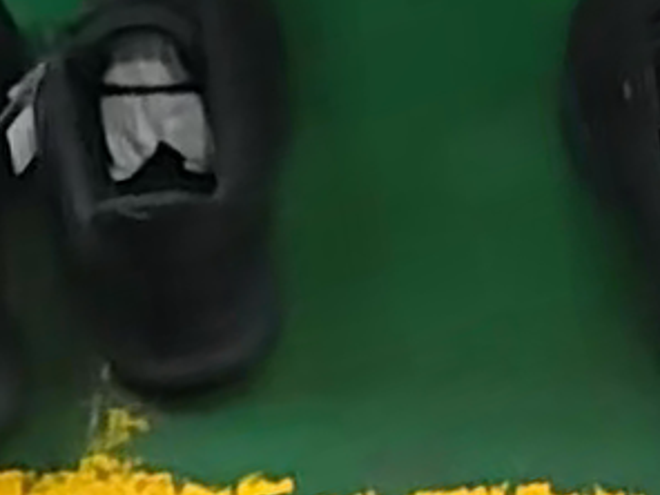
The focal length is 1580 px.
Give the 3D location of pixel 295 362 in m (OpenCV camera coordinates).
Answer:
(-0.019, 0.064, 0.890)

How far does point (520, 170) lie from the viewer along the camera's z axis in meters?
0.932

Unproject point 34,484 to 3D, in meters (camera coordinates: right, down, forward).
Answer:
(-0.150, 0.122, 0.824)

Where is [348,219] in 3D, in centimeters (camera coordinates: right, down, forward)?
(1.1, -1.6, 93.0)

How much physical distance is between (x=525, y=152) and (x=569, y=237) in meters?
0.087

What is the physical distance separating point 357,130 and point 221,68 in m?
0.183

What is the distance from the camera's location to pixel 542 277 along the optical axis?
0.865m

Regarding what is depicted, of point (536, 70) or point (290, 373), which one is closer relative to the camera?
point (290, 373)

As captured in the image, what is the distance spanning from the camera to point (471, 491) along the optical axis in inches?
31.15

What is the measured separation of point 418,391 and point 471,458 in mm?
53

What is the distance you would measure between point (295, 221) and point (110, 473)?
0.648 feet

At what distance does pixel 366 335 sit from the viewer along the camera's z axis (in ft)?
2.916

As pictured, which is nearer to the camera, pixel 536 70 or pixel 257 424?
pixel 257 424

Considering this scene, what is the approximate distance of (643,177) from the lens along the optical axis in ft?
2.564

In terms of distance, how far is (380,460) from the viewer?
84.7cm

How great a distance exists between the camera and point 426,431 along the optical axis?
846 mm

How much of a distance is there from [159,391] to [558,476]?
219mm

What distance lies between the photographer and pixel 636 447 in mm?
784

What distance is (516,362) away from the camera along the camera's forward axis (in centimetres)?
84.5

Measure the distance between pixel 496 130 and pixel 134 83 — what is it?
0.235 metres
